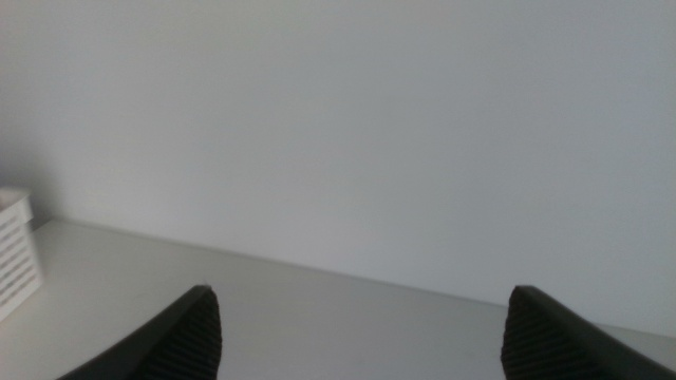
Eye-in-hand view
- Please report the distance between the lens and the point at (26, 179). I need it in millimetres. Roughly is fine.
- approx. 828 mm
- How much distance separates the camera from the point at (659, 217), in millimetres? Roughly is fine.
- approx. 527 mm
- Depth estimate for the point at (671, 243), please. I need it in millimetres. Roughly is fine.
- approx. 537 mm
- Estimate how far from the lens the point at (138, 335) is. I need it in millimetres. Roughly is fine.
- approx. 90 mm
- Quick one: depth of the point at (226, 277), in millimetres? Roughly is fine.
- approx. 709 mm
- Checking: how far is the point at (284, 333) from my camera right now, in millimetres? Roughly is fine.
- approx. 612 mm
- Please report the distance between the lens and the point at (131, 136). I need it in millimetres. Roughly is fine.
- approx. 700 mm
